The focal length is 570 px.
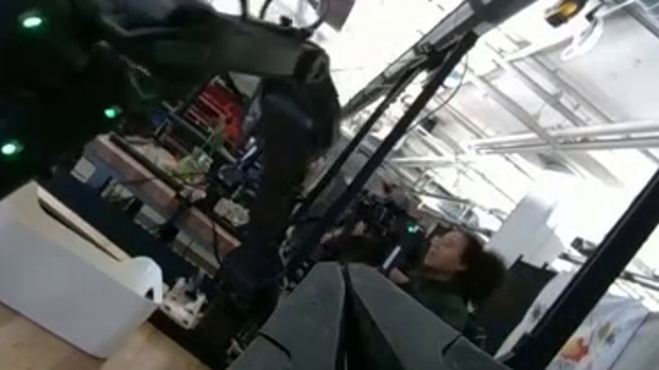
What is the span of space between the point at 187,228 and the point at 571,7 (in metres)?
2.83

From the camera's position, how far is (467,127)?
207.10 inches

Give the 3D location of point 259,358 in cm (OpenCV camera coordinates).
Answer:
(-0.8, 2.1, 6.7)

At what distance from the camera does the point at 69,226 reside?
2.613 feet

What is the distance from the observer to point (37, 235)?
0.51 metres

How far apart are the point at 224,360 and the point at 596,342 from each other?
315.5cm

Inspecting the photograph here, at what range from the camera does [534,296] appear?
3.70 meters

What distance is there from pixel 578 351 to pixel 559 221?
1.56 m

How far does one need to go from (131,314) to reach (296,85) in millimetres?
276

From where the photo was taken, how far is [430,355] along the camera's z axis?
7.0 centimetres

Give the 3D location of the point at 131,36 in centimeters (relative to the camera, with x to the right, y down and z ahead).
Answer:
(-11.3, -8.4, 31.8)

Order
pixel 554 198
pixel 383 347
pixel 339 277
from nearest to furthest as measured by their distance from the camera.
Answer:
pixel 383 347, pixel 339 277, pixel 554 198

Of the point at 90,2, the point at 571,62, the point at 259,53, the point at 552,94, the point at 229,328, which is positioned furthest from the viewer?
the point at 552,94

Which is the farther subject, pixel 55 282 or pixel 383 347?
pixel 55 282

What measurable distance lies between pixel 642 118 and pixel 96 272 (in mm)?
4173

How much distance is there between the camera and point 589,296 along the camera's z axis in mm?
777

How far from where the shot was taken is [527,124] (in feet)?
15.93

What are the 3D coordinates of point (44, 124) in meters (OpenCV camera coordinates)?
(-0.162, -0.035, 0.315)

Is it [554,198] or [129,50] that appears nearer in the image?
[129,50]

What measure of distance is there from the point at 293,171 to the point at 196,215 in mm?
1237

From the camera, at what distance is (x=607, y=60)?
3821 millimetres

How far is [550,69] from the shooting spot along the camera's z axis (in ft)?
14.43
